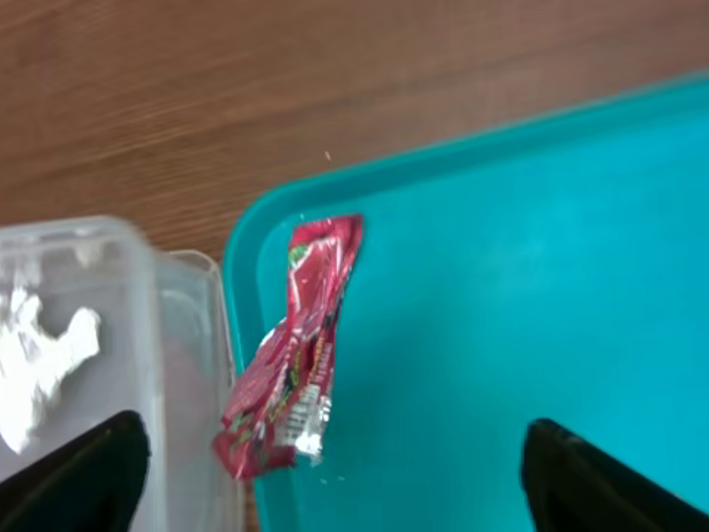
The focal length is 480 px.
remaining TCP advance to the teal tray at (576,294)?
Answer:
approx. 143 millimetres
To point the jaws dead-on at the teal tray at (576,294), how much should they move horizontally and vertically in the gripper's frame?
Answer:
right 123 millimetres, down 48 millimetres
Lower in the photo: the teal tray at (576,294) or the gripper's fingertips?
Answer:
the gripper's fingertips
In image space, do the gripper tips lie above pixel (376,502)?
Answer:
yes
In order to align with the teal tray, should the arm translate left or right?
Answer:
right
